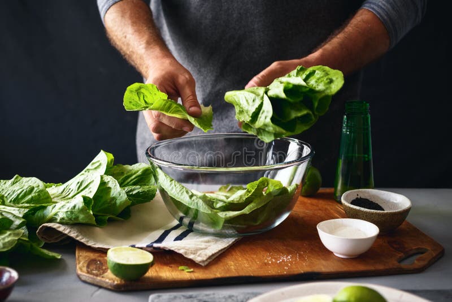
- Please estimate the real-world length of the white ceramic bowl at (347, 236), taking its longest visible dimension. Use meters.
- 0.079 m
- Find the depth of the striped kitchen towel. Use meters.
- 1.082 m
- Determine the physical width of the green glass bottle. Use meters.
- 0.052 m
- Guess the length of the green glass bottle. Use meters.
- 0.169 m
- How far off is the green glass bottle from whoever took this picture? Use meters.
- 1.199 m
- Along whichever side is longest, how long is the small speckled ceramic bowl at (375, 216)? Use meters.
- 0.101 m
